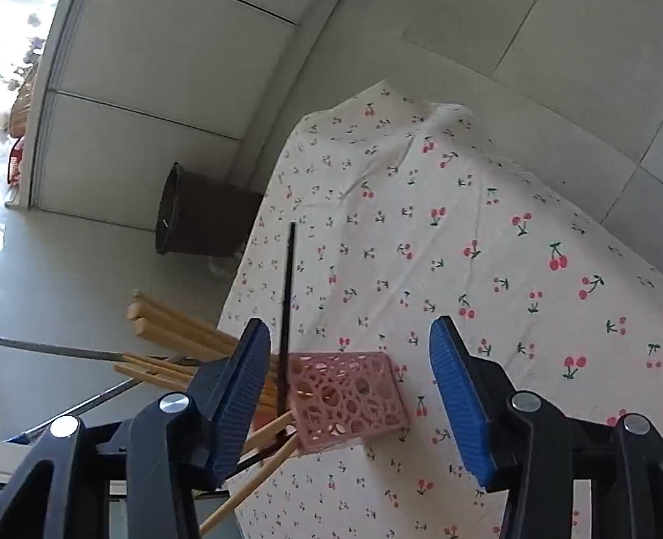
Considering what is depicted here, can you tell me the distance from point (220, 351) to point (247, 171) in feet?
3.71

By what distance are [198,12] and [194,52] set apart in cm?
11.9

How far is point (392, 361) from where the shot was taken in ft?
1.03

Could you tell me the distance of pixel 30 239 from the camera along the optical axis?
909 mm

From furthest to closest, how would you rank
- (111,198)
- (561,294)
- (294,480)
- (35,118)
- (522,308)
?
(111,198) → (35,118) → (294,480) → (522,308) → (561,294)

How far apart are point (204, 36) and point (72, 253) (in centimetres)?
73.0

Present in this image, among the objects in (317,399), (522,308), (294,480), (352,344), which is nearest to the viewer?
(522,308)

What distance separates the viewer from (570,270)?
7.86 inches

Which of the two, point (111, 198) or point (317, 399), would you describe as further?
point (111, 198)

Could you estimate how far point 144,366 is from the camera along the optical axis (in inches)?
11.76

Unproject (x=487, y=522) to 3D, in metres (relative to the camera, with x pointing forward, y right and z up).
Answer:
(0.216, 0.105, -0.181)

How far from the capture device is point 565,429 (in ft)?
0.21

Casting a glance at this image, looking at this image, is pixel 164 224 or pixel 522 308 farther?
pixel 164 224

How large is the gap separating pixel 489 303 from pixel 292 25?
41.44 inches

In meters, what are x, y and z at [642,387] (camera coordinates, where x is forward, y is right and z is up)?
(0.153, 0.164, -0.069)

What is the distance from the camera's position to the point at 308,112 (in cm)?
102.7

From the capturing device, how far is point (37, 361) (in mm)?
677

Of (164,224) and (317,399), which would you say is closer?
(317,399)

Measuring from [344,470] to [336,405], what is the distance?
130 mm

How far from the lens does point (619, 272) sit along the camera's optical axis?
178 mm

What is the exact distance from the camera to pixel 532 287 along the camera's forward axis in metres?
0.22

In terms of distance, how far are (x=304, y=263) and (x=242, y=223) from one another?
0.68 meters

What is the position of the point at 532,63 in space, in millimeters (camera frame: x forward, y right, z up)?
(481, 309, 312)
